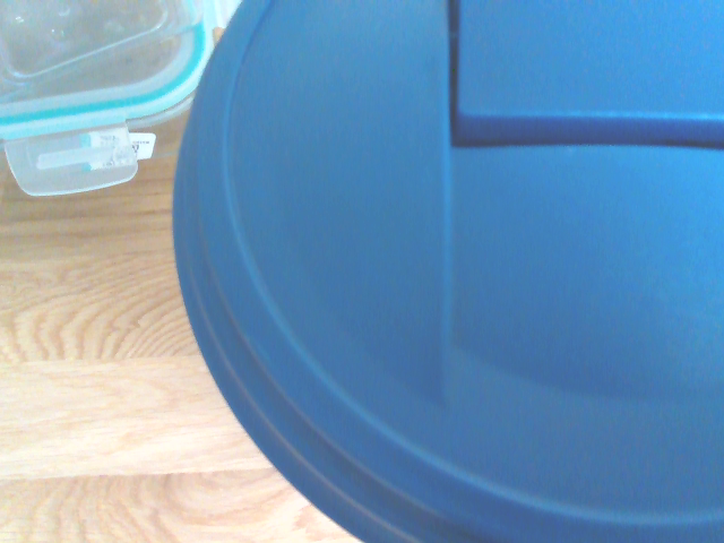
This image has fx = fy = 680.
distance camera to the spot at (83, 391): 12.8 in.
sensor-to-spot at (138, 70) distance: 13.5 in.
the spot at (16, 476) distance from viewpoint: 12.2 in.
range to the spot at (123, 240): 14.0 in.
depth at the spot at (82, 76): 13.4 in.
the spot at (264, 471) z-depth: 12.3 in.
